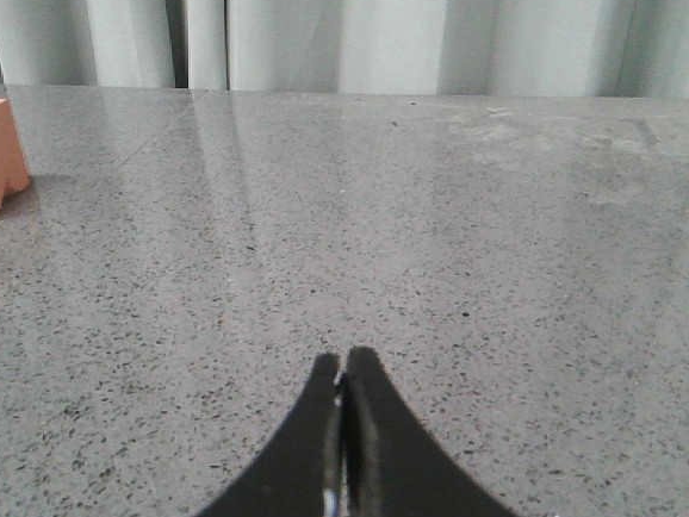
Please estimate how far the spot at <484, 153> lies from the spot at <273, 197>.
1) 9.9 cm
2) 18.6 cm
2
Depth of the spot at <137, 191> from the viewer?
1) 27.2 cm
2) 40.2 cm
3) 18.4 cm
4) 59.3 cm
2
What's the depth of the spot at <484, 153> in this frame?
1) 47.6 cm
2) 26.2 cm
3) 157.5 cm
4) 86.6 cm
1
